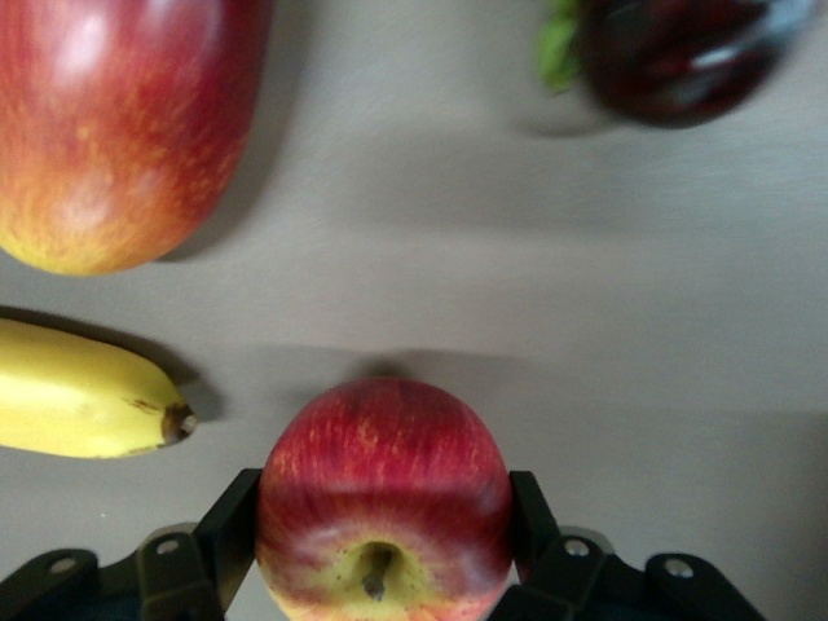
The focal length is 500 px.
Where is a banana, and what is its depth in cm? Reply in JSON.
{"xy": [84, 395], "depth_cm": 16.0}
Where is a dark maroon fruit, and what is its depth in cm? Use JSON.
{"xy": [673, 53], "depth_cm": 11.5}
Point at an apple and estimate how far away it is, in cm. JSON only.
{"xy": [384, 511], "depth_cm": 11.8}
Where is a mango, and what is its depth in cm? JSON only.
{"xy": [117, 123], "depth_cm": 11.6}
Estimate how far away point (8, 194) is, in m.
0.123
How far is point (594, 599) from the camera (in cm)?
9.8
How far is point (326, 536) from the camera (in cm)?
11.9
